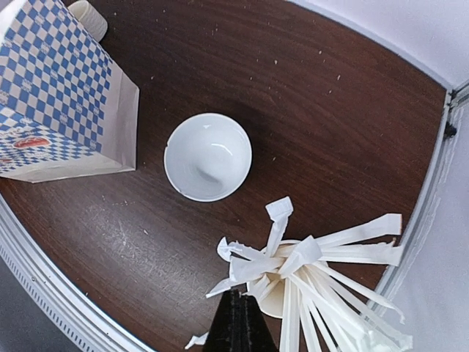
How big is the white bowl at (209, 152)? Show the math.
Real size ≈ 11.7 cm
Edges: (208, 113), (208, 201)
Size in pixels = 201 − 113 = 88 px
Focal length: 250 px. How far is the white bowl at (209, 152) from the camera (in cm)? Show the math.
Depth = focal length × real size ÷ size in pixels = 250 × 11.7 ÷ 88 = 33.2 cm
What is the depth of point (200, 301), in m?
0.349
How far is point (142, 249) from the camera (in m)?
0.369
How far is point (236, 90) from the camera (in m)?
0.397
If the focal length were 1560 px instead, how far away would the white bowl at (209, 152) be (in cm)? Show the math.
Depth = focal length × real size ÷ size in pixels = 1560 × 11.7 ÷ 88 = 207.4 cm
